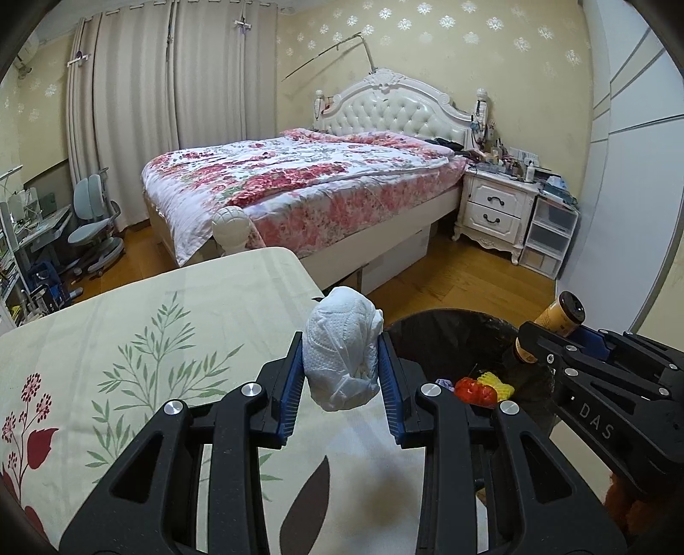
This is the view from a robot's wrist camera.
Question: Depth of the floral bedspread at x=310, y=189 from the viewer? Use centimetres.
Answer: Looking through the camera, the floral bedspread at x=310, y=189 is about 75.3cm away.

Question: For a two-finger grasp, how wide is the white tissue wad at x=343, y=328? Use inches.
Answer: Width-wise, the white tissue wad at x=343, y=328 comes in at 1.2in.

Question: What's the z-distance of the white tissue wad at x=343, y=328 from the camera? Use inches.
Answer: The white tissue wad at x=343, y=328 sits 4.0in from the camera.

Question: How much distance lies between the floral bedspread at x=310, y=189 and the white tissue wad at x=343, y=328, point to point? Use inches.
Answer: A straight line from the floral bedspread at x=310, y=189 to the white tissue wad at x=343, y=328 would be 28.2in long.

